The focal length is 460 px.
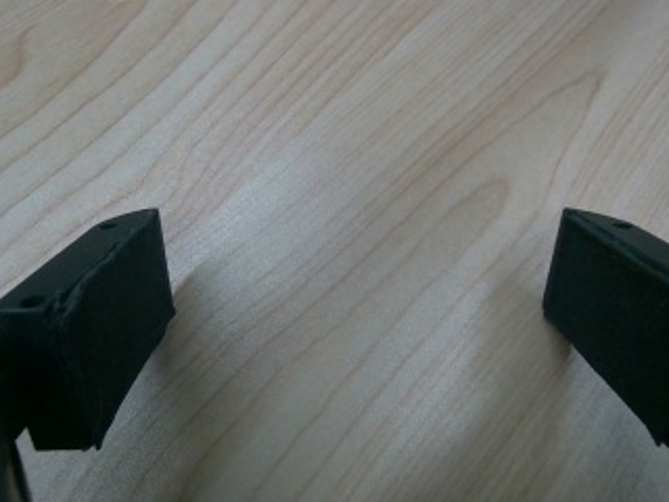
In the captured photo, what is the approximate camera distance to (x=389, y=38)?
0.433 feet

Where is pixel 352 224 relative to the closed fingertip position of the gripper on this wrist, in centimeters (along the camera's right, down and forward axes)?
(0.1, -0.2, 0.2)

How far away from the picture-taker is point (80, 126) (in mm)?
118

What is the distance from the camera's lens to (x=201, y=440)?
9.1 centimetres

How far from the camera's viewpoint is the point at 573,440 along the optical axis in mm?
92

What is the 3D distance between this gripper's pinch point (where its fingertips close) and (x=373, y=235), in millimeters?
6

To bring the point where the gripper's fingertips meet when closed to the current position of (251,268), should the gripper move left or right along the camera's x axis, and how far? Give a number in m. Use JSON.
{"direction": "left", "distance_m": 0.023}

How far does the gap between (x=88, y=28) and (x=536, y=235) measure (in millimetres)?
137

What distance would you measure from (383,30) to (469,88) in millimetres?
31

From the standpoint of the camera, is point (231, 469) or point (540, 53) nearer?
point (231, 469)

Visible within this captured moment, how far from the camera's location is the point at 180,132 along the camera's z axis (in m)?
0.118

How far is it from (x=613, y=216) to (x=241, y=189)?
9.2cm

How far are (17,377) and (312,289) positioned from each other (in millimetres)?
58

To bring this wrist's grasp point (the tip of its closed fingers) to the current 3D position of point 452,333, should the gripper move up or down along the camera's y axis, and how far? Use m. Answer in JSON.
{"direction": "down", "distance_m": 0.023}

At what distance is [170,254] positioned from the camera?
10.6 centimetres

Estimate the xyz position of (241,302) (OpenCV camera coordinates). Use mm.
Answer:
(-21, 11, 102)

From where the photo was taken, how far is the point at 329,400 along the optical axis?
94 millimetres

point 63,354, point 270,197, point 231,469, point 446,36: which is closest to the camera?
point 63,354

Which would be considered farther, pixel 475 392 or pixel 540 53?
pixel 540 53

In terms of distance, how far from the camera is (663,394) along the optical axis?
6.4cm

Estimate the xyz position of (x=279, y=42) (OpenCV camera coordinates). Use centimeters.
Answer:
(-1.6, -6.0, 13.0)

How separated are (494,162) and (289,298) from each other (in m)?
0.063

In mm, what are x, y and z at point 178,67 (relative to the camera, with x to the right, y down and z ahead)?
(-44, -51, 126)

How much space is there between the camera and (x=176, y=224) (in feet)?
0.356

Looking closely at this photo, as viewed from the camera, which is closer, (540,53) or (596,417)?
(596,417)

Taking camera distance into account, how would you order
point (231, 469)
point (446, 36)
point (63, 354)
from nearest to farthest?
point (63, 354) < point (231, 469) < point (446, 36)
